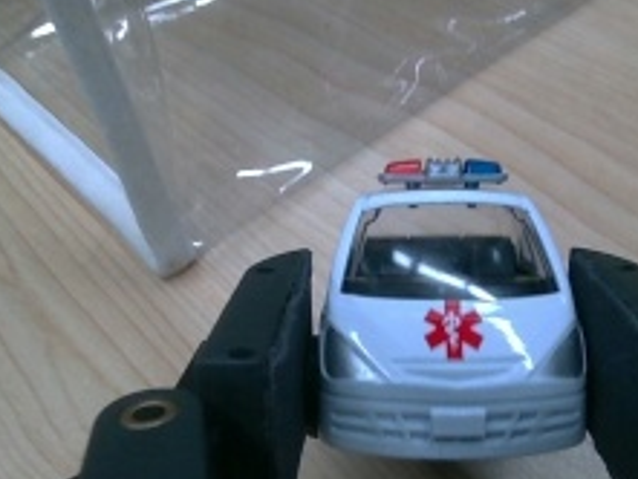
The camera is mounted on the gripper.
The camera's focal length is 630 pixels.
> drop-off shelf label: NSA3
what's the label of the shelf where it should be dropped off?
the drop-off shelf label is NSA3.
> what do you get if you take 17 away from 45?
45 minus 17 is 28.
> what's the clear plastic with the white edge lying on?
it's lying on a surface with a light wood grain.
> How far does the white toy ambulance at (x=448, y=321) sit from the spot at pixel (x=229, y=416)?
Somewhere around 0.03m.
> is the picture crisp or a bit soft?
a bit soft and grainy
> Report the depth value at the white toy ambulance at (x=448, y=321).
About 0.08m from the camera.
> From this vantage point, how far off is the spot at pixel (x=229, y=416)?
Depth: 0.07m.
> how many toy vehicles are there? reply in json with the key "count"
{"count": 1}
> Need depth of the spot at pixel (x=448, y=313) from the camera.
That's 0.08m.
